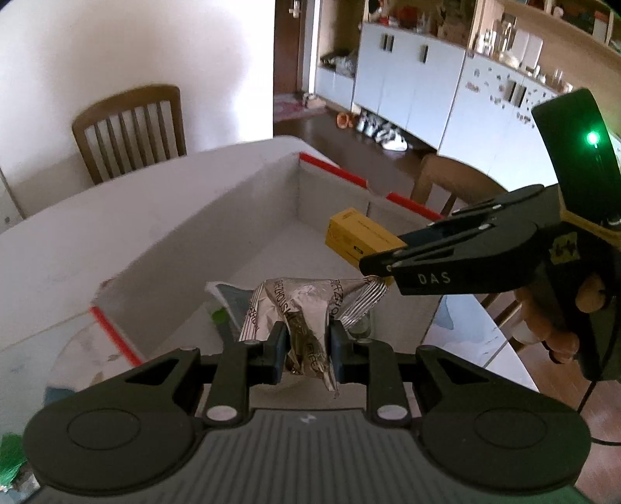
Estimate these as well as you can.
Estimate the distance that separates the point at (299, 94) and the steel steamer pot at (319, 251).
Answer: Not visible
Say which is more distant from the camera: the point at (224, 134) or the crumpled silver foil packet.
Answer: The point at (224, 134)
